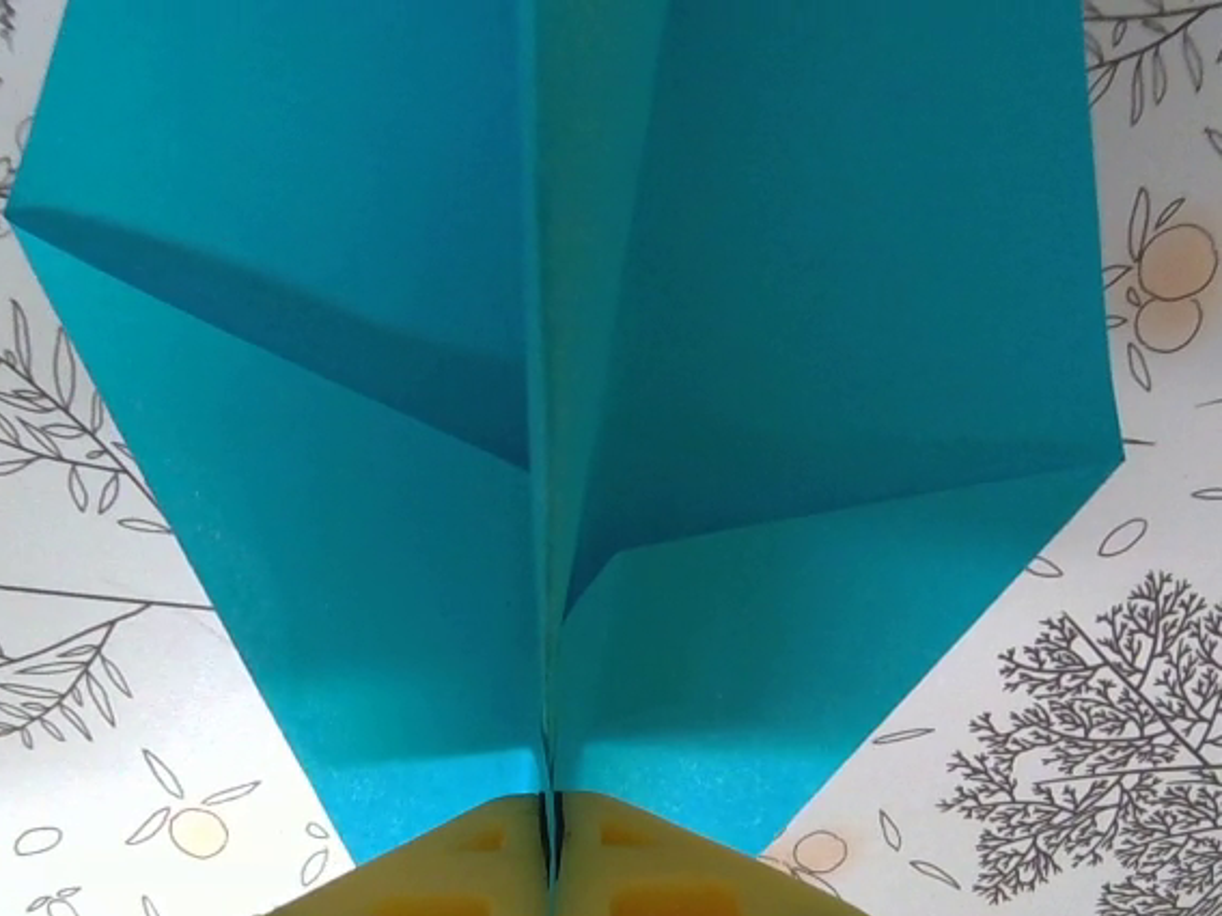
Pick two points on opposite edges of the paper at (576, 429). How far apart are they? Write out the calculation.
Physical size ≈ 12.0 cm
Edge pixels: (126, 429), (1117, 429)
Apparent size = 1117 - 126 = 991 px
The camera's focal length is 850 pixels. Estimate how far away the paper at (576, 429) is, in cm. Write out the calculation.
Depth = focal length * physical size / apparent size = 850 * 12.0 / 991 = 10.3 cm
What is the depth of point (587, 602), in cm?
10.1
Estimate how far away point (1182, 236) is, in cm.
10.8
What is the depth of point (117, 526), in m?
0.117
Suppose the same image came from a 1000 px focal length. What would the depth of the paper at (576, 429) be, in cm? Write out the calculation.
Depth = focal length * physical size / apparent size = 1000 * 12.0 / 991 = 12.1 cm
